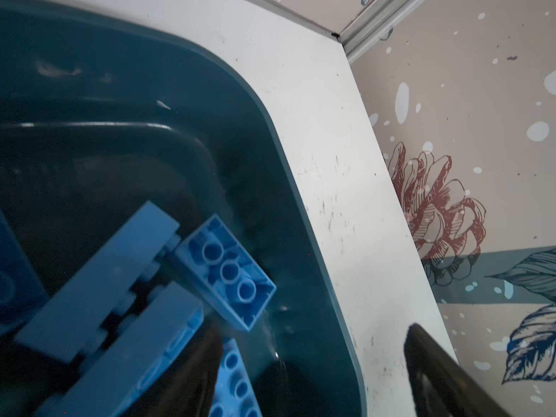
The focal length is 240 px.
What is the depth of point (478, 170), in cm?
38.5
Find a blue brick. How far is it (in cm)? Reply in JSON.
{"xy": [211, 260], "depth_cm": 14.5}
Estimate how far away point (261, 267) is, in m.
0.179
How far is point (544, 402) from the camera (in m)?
0.391
